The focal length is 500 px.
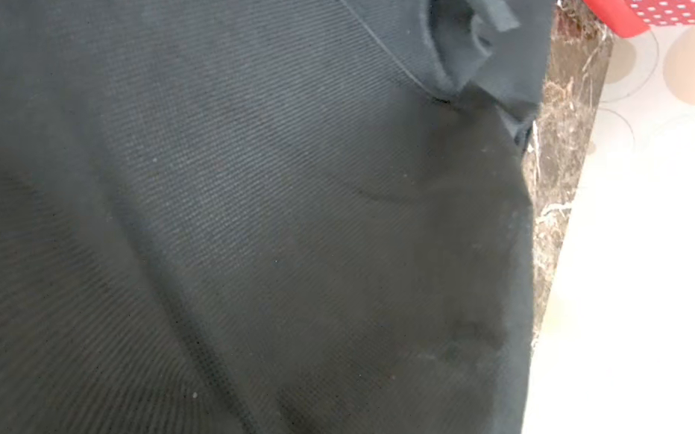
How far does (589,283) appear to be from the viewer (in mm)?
774

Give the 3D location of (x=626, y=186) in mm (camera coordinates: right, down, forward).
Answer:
(358, -39, 763)

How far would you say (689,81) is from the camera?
738 millimetres

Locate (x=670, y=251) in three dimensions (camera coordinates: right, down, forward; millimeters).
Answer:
(392, 40, 731)

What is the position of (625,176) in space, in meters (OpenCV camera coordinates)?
(0.359, -0.052, 0.766)

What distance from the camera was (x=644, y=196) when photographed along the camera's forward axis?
751 mm

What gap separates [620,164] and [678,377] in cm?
26.0

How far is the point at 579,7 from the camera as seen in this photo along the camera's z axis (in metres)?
0.620

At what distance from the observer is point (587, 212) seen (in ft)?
2.569

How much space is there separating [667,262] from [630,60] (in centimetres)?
25.7

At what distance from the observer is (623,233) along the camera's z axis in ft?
2.496

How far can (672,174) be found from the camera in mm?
738

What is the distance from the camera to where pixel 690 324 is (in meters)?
0.713

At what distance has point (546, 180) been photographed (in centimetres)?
64.9
